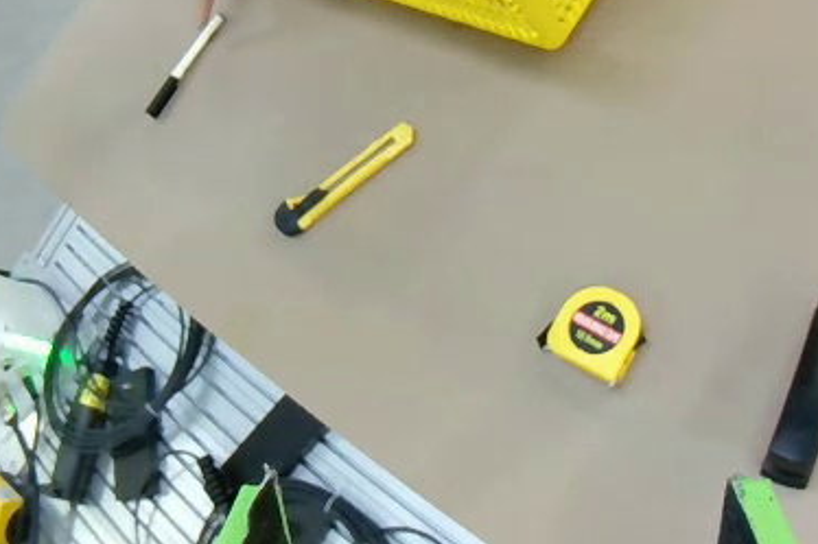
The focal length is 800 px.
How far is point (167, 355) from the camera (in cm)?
86.3
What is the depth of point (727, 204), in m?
0.56
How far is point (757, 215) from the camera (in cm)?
55.1
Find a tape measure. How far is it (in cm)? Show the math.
Pixel: (598, 330)
Opposite edges: (560, 308), (634, 350)
Size in the image = sqrt((634 - 560)^2 + (350 - 308)^2) = 85 px
Real size ≈ 6.0 cm
Depth = focal length * real size / size in the image = 800 * 6.0 / 85 = 56.5 cm
